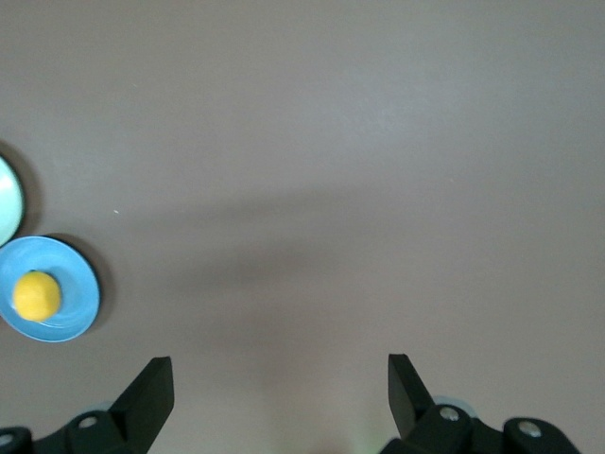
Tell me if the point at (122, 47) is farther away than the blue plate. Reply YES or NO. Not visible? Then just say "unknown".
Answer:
NO
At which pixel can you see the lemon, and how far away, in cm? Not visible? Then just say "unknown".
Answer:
(37, 296), 60.9 cm
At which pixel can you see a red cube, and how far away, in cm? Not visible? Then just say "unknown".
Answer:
unknown
